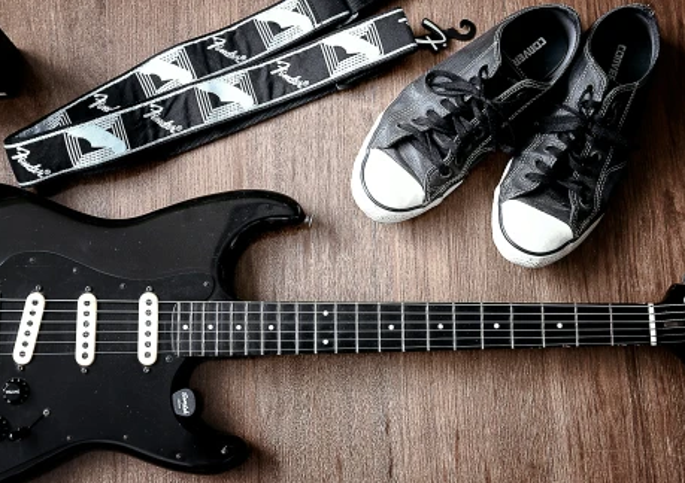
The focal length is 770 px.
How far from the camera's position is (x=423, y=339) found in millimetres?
1071

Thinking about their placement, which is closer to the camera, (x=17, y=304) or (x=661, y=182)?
(x=17, y=304)

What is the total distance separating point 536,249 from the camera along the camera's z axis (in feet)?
3.69

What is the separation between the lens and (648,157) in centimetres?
123

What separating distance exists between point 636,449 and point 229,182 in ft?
2.40

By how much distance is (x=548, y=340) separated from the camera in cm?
109

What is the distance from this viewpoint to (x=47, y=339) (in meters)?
1.03

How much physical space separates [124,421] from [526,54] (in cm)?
78

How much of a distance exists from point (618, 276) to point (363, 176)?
43cm

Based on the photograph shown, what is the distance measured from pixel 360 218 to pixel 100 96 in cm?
44

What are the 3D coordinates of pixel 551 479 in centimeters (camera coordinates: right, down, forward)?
(31, 35, 117)

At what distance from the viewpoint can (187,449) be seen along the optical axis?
1.04m

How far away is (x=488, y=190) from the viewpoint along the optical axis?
120 centimetres

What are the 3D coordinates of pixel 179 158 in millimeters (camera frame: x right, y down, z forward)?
(-251, -128, 1173)

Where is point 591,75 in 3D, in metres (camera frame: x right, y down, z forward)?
(0.36, -0.24, 1.11)

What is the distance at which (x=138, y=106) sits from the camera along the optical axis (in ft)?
3.76

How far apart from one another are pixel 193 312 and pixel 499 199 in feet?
1.57

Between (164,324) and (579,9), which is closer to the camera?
(164,324)

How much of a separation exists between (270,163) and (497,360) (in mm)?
456

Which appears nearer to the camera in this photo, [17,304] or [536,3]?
[17,304]

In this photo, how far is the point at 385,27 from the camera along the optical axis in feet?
3.88
